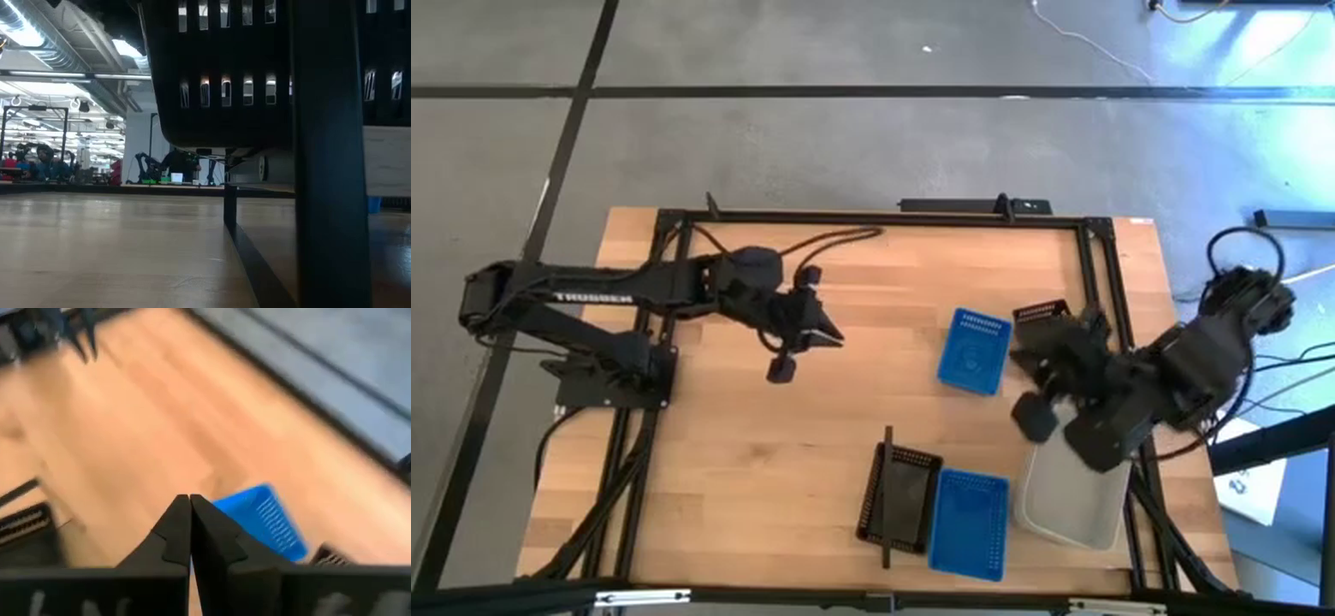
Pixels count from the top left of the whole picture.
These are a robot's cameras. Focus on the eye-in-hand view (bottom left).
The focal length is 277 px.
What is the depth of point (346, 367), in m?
2.032
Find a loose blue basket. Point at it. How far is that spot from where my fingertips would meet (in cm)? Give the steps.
Where the fingertips would meet: pixel (193, 509), depth ≈ 10.9 cm
Loose blue basket: pixel (261, 521), depth ≈ 44.2 cm
Ahead = object depth - fingertip depth = 44.2 - 10.9 = 33.3 cm
Right of the fingertips ≈ 14.1 cm
Down from the fingertips ≈ 7.6 cm
Total distance = √(ahead² + right² + down²) = √(33.3² + 14.1² + 7.6²) = 37.0 cm
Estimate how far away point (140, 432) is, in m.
0.534
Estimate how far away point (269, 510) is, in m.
0.430
